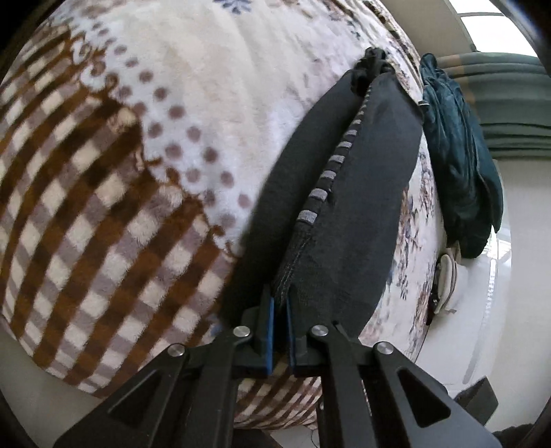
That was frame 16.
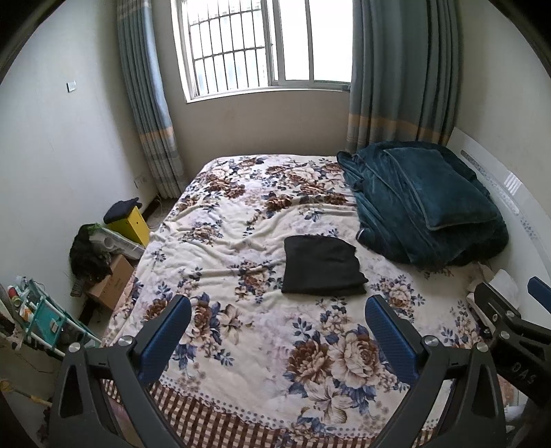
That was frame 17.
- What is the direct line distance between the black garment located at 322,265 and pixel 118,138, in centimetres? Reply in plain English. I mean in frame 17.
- That's roughly 186.6 cm.
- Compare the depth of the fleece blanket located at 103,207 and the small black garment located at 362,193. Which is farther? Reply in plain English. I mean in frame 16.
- The small black garment, by depth.
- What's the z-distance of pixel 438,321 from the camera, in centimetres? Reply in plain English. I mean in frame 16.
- The camera is 79.1 cm from pixel 438,321.
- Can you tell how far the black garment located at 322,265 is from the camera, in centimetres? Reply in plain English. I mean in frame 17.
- About 76.3 cm.
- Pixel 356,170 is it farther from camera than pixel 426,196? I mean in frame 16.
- No.
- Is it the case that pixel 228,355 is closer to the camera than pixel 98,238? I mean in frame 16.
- Yes.
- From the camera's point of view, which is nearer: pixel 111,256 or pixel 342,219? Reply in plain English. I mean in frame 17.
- Pretty sure it's pixel 342,219.
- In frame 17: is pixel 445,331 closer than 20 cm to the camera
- No.
